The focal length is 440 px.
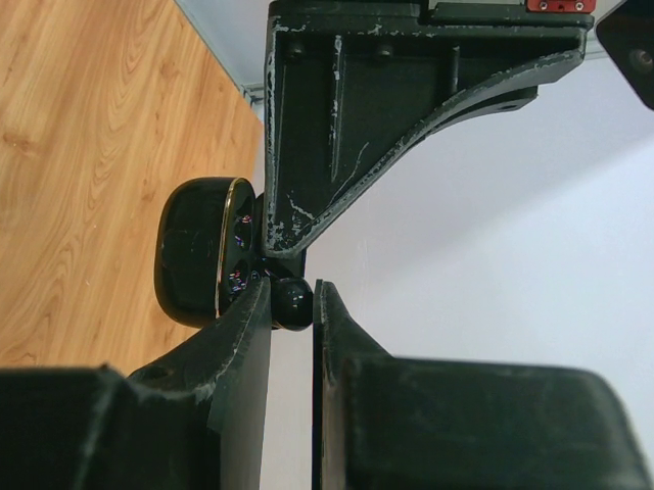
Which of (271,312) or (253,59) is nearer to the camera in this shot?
(271,312)

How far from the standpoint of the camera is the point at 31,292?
41.2 centimetres

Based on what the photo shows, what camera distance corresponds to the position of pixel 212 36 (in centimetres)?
71.4

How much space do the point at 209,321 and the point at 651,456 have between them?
0.60 meters

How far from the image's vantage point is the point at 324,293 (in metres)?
0.13

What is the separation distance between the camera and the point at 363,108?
15.3 centimetres

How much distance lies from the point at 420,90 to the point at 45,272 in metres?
0.43

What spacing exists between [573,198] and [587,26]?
0.59 metres

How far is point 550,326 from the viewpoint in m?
0.60

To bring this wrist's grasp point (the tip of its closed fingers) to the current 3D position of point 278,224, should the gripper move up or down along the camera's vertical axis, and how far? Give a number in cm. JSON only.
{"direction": "up", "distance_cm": 2.5}

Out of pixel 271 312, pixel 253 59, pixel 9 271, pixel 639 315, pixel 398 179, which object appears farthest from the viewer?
pixel 253 59

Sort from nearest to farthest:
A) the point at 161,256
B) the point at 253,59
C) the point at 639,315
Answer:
1. the point at 161,256
2. the point at 639,315
3. the point at 253,59

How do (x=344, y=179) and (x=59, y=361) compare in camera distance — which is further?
(x=59, y=361)

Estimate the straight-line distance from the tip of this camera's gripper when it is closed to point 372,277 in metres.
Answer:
0.56

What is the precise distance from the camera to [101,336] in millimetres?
494

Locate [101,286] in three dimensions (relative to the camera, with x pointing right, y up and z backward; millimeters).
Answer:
(-262, -48, -494)

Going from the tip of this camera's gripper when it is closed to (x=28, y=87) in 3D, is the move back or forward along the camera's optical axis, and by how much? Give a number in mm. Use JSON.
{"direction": "forward", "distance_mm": 260}

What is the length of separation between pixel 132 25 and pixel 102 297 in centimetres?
34.6

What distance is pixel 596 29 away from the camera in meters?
0.17

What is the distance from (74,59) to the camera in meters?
0.46

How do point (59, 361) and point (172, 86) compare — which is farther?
point (172, 86)

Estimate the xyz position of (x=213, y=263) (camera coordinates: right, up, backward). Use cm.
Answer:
(-3.8, -0.6, -14.4)

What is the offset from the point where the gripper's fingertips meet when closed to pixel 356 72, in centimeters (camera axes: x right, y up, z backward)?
(2.4, 7.6, -0.2)

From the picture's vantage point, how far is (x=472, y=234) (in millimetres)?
677

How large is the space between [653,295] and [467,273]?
0.23 meters

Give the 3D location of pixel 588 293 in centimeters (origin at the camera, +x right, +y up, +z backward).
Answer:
(34.9, -6.5, -60.3)

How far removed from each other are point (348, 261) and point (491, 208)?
9.17 inches
